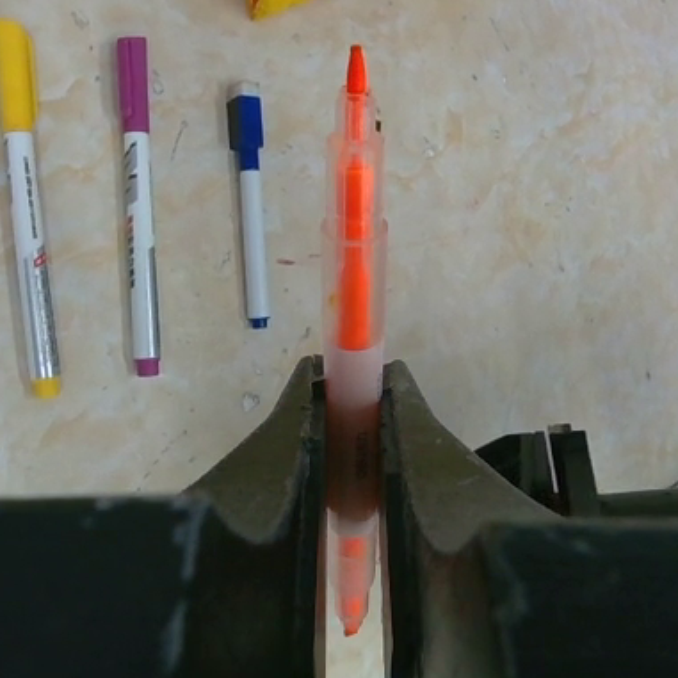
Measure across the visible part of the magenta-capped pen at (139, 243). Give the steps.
Physical size ≈ 13.7 cm
Edges: (130, 37), (146, 375)
Size in the image = √((146 - 130)² + (375 - 37)²) = 338 px
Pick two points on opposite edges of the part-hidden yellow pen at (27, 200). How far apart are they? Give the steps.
Physical size ≈ 14.1 cm
Edges: (10, 21), (46, 398)
Size in the image = √((46 - 10)² + (398 - 21)²) = 379 px
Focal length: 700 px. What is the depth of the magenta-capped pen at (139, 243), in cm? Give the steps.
Distance from the camera = focal length × physical size / size in the image = 700 × 13.7 / 338 = 28.4 cm
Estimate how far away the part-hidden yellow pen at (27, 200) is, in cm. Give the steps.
Distance from the camera = focal length × physical size / size in the image = 700 × 14.1 / 379 = 26.0 cm
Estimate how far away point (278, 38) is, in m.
0.335
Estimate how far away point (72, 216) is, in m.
0.275
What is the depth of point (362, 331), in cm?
10.6
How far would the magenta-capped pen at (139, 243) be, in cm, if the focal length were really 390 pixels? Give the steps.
Distance from the camera = focal length × physical size / size in the image = 390 × 13.7 / 338 = 15.8 cm
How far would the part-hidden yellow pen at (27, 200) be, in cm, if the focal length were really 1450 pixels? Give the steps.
Distance from the camera = focal length × physical size / size in the image = 1450 × 14.1 / 379 = 53.9 cm
